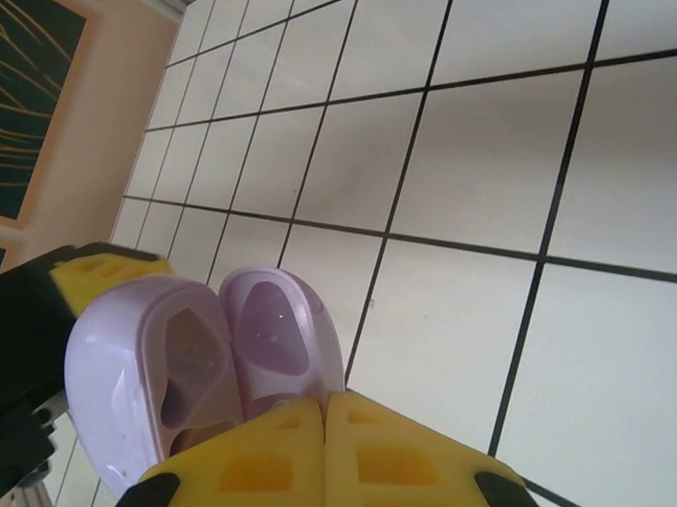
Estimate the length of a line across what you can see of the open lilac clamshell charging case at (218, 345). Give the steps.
True size ~ 5.2 cm
Edges: (70, 412), (320, 300)
Size in pixels = sqrt((320 - 70)**2 + (412 - 300)**2) = 274 px
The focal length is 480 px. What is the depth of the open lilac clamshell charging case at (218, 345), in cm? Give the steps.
Distance from the camera = focal length * true size / size in pixels = 480 * 5.2 / 274 = 9.1 cm
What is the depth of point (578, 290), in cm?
21.2
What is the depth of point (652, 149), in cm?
20.5
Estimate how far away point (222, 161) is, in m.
0.492
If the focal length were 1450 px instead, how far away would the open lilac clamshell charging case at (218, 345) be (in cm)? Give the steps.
Distance from the camera = focal length * true size / size in pixels = 1450 * 5.2 / 274 = 27.5 cm
